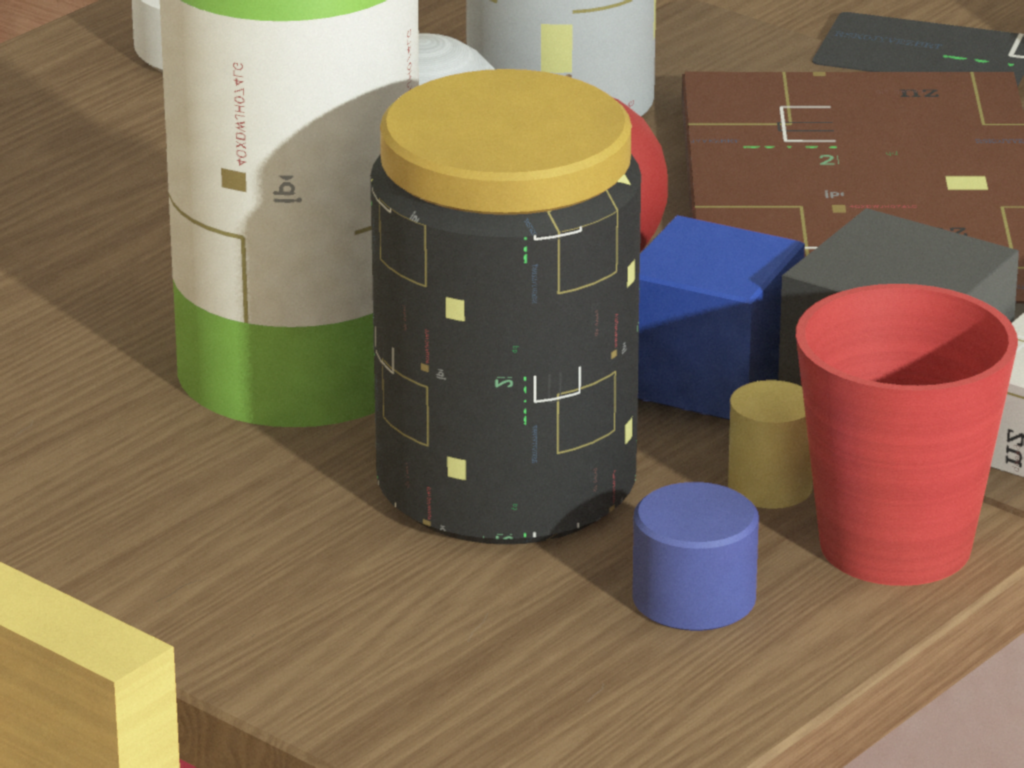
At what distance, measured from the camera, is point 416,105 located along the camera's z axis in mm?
1318

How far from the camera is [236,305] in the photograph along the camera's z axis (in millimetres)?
1393

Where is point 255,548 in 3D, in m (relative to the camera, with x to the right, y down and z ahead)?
(-0.085, 0.055, 1.342)

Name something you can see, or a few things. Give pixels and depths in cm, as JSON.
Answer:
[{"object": "block", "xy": [710, 313], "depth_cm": 139.2}, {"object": "jar", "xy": [506, 305], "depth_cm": 129.2}]

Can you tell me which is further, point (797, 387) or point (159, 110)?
point (159, 110)

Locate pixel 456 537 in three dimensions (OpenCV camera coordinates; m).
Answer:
(-0.018, 0.051, 1.345)

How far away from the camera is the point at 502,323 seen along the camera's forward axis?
129.6 cm

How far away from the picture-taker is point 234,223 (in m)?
1.377

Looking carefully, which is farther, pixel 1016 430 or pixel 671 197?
pixel 671 197

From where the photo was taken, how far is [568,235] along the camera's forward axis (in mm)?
1285

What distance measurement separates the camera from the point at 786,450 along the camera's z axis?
135.3cm

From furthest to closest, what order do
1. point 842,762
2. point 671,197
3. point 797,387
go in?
point 671,197 > point 797,387 > point 842,762

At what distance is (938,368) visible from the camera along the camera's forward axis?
4.393ft

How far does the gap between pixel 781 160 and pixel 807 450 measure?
0.230m

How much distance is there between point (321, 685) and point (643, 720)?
0.337 feet

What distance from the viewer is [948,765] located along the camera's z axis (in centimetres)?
239.3

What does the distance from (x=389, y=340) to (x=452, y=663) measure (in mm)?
113

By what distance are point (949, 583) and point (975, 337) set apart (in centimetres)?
8.1
